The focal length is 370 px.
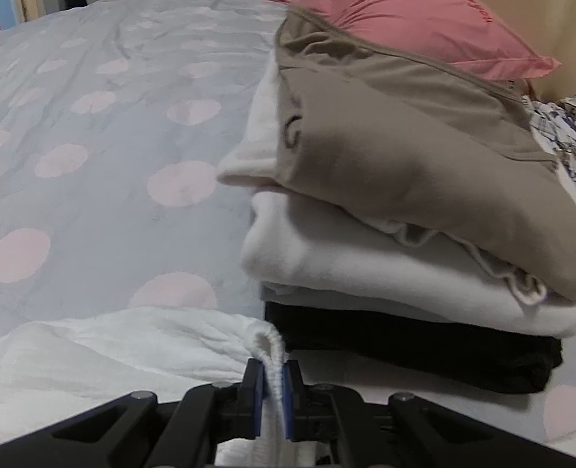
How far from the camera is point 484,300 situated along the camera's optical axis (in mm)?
168

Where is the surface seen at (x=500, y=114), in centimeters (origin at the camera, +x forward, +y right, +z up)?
(22.8, 15.2, 9.0)

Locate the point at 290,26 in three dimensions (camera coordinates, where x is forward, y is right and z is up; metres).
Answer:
(0.221, 0.003, 0.139)

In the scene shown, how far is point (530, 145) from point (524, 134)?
0.02 m

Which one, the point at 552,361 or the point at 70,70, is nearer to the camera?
the point at 552,361

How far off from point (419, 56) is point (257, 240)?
0.18 metres

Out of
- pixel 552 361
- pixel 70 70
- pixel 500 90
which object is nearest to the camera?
pixel 552 361

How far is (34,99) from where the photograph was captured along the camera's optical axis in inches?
19.98

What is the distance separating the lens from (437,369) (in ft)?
0.71

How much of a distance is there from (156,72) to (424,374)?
583mm

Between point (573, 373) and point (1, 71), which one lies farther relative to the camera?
point (1, 71)

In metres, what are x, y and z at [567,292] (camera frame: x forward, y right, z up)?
(0.169, 0.162, -0.028)

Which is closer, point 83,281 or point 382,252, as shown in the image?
point 382,252

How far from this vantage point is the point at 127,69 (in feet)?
1.87

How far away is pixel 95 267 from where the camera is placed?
0.953 ft

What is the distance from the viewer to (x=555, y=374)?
25.3cm

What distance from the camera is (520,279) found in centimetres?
17.3

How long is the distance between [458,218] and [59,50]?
2.972ft

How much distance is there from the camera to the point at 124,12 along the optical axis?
2.889 feet

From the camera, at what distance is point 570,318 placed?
0.583 ft

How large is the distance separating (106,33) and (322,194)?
889 millimetres

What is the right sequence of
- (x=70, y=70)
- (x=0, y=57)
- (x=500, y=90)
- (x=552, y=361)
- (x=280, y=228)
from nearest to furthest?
(x=280, y=228) < (x=552, y=361) < (x=500, y=90) < (x=70, y=70) < (x=0, y=57)

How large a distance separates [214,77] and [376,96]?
0.46 m
